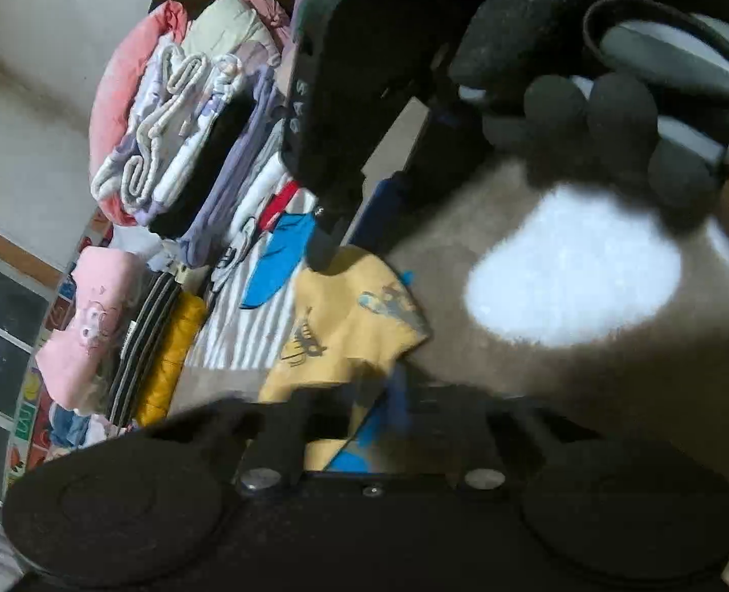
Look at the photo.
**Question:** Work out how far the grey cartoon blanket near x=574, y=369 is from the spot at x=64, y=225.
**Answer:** Just about 1.941 m.

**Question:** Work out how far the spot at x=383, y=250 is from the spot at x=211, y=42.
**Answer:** Just about 0.746 m.

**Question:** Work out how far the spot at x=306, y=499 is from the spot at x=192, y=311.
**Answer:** Just about 0.430 m.

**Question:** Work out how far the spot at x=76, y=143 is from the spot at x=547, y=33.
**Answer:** Just about 2.107 m.

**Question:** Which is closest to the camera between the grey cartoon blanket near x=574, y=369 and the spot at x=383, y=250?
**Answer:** The grey cartoon blanket near x=574, y=369 is closest.

